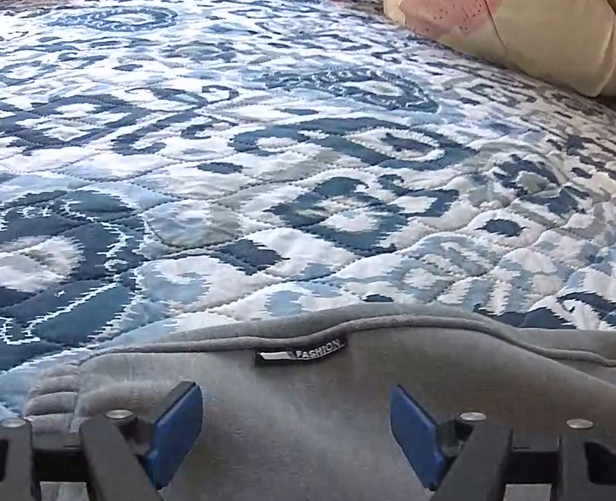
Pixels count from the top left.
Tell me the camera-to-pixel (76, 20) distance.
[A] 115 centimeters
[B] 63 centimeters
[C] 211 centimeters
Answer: B
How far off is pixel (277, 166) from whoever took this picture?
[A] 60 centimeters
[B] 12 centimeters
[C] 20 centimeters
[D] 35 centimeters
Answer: D
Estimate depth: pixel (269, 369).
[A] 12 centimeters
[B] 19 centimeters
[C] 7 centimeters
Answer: B
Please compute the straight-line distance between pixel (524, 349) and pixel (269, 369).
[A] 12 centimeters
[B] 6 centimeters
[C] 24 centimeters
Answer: A
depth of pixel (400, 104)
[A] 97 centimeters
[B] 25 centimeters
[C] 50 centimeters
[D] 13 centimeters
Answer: C
